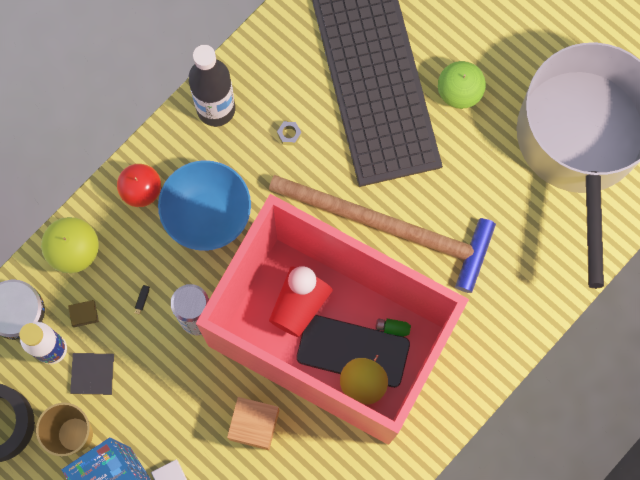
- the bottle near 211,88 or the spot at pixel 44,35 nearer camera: the bottle near 211,88
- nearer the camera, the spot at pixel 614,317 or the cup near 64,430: the cup near 64,430
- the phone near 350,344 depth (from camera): 1.97 m
